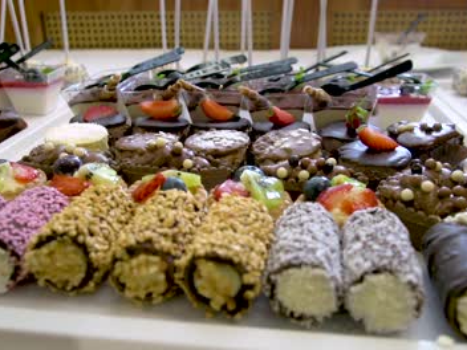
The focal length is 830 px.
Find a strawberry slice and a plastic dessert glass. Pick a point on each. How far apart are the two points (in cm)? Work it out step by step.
Strawberry slice: at (346, 200), depth ≈ 45.4 cm
Plastic dessert glass: at (32, 88), depth ≈ 68.8 cm
Offset in the image plane ≈ 24.2 cm
Depth offset = 68.8 - 45.4 = 23.4 cm
Straight-line distance = sqrt(offset in the image plane^2 + depth offset^2) = sqrt(24.2^2 + 23.4^2) = 33.7 cm
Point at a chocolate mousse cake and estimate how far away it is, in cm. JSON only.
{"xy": [431, 141], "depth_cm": 54.0}
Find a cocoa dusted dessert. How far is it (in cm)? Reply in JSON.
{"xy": [154, 155], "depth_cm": 52.8}
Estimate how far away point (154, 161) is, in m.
0.53
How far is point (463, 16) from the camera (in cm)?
93.5
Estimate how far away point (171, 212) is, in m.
0.43
